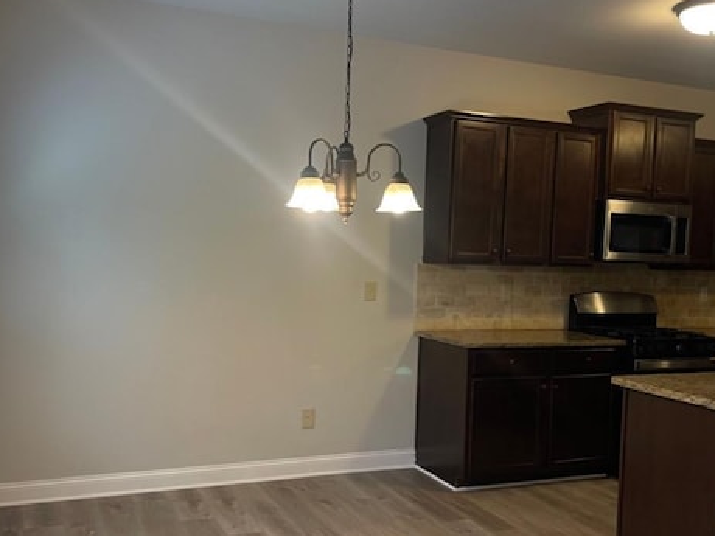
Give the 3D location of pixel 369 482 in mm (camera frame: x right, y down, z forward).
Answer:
(71, 1293, 4347)

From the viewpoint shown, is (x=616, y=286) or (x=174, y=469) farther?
(x=616, y=286)

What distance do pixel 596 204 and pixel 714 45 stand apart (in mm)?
1155

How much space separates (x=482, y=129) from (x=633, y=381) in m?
2.01

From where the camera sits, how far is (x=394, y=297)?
15.2 feet

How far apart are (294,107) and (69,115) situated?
125 centimetres

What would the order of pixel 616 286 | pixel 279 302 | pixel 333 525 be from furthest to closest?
pixel 616 286 > pixel 279 302 > pixel 333 525

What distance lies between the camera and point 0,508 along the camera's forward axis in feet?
12.2

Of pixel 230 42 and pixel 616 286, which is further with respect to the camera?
pixel 616 286

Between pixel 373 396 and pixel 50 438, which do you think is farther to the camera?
pixel 373 396

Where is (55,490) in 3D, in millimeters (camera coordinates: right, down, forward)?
(-1613, 1187, 3852)

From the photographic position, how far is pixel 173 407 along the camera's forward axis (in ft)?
13.5

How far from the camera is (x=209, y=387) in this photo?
418cm

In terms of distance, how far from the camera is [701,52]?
4526mm

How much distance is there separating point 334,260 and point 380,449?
4.11 ft

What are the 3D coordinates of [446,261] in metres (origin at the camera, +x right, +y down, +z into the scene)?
(0.55, -0.04, 4.43)

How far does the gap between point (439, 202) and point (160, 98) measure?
174cm

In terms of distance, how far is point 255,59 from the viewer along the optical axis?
13.9 feet

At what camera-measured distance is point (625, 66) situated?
16.2 ft

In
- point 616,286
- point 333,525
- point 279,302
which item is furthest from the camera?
point 616,286

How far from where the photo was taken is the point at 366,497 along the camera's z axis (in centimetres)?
407

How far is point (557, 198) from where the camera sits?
4.63 m

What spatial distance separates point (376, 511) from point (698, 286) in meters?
3.26
